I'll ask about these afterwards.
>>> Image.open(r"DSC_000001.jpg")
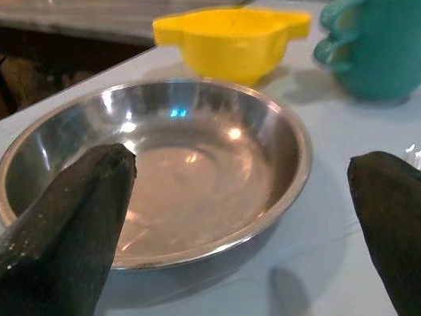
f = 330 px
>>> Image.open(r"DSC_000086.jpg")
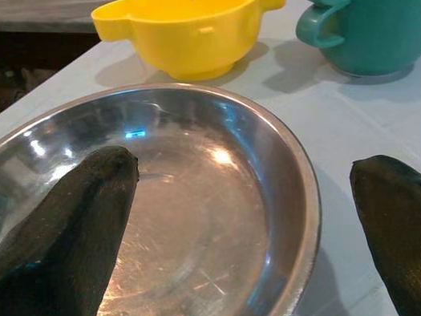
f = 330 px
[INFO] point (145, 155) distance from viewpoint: 18.5 centimetres
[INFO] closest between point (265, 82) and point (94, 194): Point (94, 194)
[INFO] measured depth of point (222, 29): 20.6 centimetres
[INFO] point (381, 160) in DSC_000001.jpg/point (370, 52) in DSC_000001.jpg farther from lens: Point (370, 52) in DSC_000001.jpg
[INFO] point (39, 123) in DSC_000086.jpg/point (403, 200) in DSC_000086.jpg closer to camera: Point (403, 200) in DSC_000086.jpg
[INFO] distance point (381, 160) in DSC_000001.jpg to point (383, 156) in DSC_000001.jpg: 0.3 centimetres
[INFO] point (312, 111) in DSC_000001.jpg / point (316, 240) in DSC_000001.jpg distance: 12.9 centimetres
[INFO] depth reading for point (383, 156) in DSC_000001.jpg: 8.9 centimetres
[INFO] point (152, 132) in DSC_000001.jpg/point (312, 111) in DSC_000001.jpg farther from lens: Point (312, 111) in DSC_000001.jpg
